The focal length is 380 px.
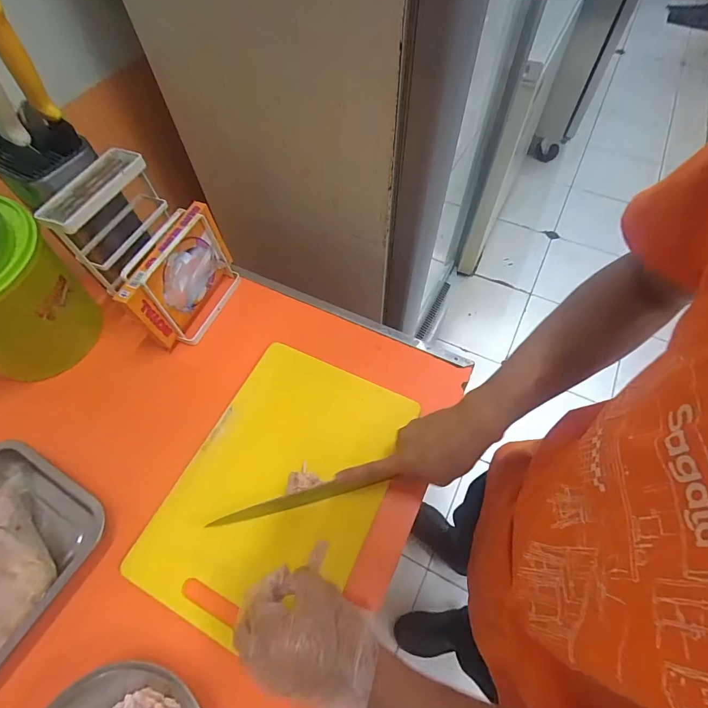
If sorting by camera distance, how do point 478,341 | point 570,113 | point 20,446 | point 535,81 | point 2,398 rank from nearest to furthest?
point 20,446, point 2,398, point 535,81, point 478,341, point 570,113

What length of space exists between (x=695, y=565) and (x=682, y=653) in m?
0.043

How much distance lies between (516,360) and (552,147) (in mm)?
2396

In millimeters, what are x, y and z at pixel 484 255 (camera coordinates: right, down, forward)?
(598, -454, 1759)

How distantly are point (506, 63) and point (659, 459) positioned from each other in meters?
1.062

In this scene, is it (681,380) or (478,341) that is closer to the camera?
(681,380)

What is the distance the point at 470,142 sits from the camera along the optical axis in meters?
1.097

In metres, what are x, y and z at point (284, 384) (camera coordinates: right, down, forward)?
(-0.097, 0.042, 0.530)

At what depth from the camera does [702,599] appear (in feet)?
0.621

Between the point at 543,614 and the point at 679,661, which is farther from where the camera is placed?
the point at 543,614

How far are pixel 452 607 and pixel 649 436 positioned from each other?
1.138m

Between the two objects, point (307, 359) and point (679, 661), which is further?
point (307, 359)

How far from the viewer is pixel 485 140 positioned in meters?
1.115

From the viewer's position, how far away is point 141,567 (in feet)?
1.458

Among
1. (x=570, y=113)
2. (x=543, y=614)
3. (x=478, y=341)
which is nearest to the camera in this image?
(x=543, y=614)

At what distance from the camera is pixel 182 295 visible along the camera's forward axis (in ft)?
1.925

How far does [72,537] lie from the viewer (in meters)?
0.487

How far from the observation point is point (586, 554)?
10.96 inches

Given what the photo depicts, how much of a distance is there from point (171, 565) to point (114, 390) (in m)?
0.308

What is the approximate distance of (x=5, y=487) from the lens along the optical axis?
50.3cm

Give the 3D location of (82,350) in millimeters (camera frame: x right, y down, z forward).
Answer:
(-446, -5, 622)

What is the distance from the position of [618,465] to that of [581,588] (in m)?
0.094

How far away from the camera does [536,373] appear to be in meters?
0.416
